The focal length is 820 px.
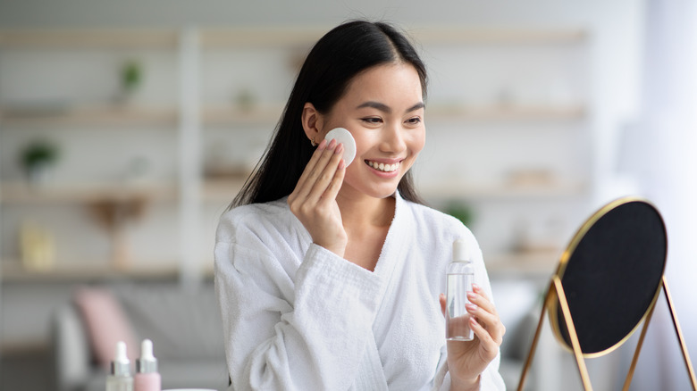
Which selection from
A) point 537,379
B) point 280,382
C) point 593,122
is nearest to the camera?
point 280,382

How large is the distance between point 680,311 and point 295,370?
3.05 meters

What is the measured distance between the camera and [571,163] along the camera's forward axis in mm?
5281

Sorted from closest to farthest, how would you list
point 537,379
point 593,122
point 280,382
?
point 280,382, point 537,379, point 593,122

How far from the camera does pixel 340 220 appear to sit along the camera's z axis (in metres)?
1.45

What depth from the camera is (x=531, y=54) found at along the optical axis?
5.27m

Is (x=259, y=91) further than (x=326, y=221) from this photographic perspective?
Yes

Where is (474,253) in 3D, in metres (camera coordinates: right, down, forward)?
(0.24, 0.11, 1.59)

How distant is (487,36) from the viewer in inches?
202

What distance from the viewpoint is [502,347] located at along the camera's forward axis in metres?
3.90

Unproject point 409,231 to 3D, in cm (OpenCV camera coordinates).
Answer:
(12, 7, 166)

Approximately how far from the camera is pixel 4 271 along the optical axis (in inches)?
199

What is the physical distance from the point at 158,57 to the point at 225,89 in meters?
0.48

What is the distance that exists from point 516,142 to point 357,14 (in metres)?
1.31

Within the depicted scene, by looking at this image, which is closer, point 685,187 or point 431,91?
point 685,187

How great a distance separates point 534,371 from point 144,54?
3.20 meters

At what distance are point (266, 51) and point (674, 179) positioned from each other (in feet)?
8.61

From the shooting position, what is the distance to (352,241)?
5.40ft

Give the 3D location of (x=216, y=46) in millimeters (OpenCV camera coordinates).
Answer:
(-849, -959, 5258)

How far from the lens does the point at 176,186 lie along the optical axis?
5.14 m

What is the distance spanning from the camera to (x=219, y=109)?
5.11m

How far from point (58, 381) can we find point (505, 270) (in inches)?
106

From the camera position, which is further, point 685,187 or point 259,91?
point 259,91
